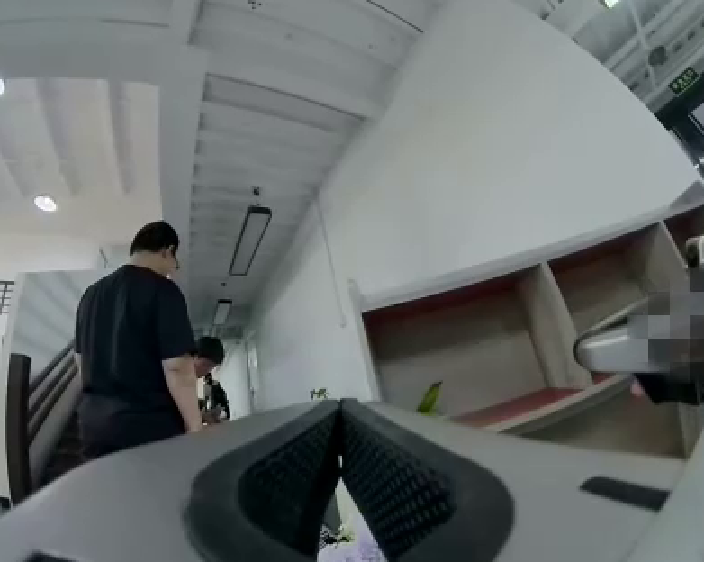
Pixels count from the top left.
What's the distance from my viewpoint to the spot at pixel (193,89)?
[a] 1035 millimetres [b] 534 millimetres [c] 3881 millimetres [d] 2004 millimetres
[a]

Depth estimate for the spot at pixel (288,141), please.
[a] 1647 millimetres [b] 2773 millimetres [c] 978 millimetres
[a]

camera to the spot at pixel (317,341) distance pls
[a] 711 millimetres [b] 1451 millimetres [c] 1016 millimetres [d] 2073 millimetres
[d]

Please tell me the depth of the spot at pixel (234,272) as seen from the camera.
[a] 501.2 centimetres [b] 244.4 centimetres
[b]

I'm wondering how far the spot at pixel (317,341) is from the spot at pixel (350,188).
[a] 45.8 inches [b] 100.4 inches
[a]

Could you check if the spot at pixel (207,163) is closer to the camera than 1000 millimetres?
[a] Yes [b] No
[b]

